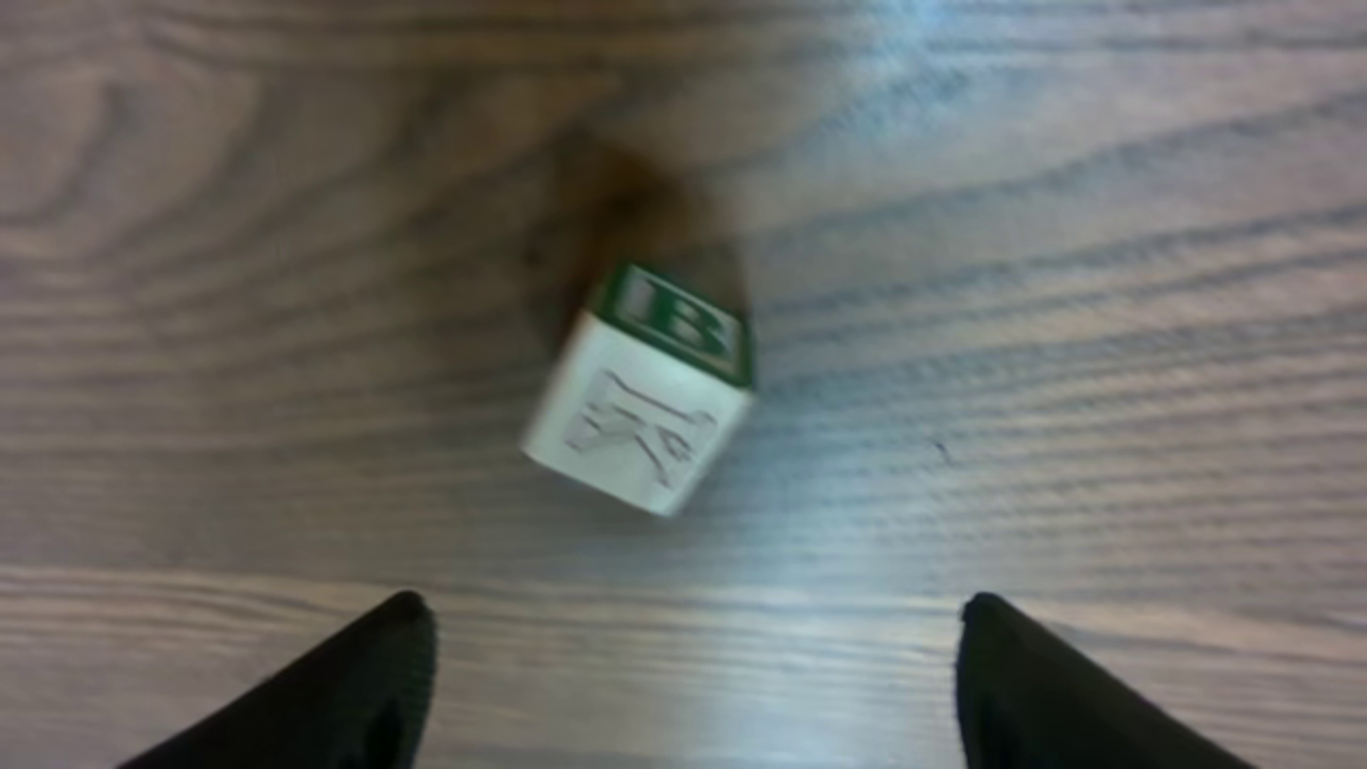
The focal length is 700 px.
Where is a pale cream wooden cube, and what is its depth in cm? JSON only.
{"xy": [648, 398], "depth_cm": 11.2}
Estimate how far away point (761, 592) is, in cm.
17.3
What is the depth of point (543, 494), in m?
0.16
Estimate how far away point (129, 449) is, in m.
0.17
